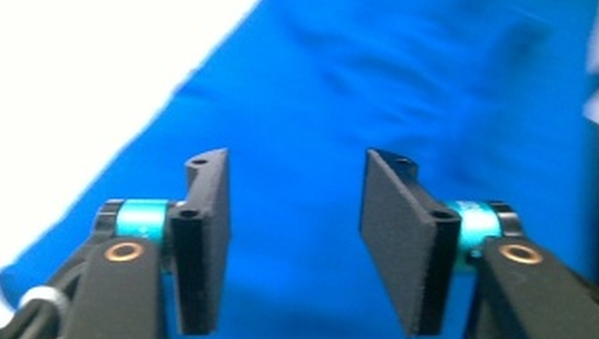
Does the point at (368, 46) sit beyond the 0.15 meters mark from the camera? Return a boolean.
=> true
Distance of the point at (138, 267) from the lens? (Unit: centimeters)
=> approximately 6.5 centimeters
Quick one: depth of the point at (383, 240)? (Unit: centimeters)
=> approximately 10.8 centimeters
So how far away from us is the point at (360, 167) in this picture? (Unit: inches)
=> approximately 6.9 inches
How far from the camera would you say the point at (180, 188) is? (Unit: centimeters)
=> approximately 16.6 centimeters
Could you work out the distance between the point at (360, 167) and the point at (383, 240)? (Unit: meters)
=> approximately 0.071 meters
